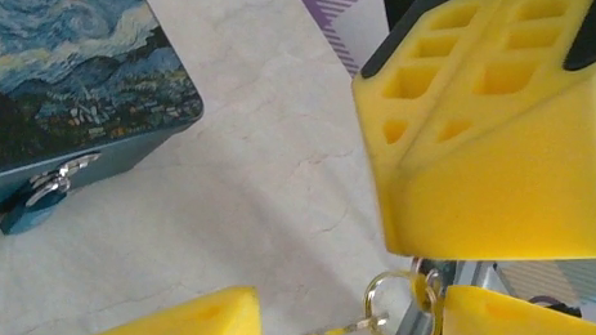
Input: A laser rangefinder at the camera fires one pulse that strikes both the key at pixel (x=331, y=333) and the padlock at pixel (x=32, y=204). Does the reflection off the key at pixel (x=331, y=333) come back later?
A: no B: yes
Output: B
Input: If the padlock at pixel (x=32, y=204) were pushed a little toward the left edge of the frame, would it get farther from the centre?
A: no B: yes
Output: B
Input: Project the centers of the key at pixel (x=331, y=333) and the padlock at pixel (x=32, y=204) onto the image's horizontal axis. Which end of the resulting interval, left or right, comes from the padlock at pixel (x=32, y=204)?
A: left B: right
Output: A
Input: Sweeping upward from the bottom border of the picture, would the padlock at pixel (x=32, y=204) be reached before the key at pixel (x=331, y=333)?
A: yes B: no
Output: B
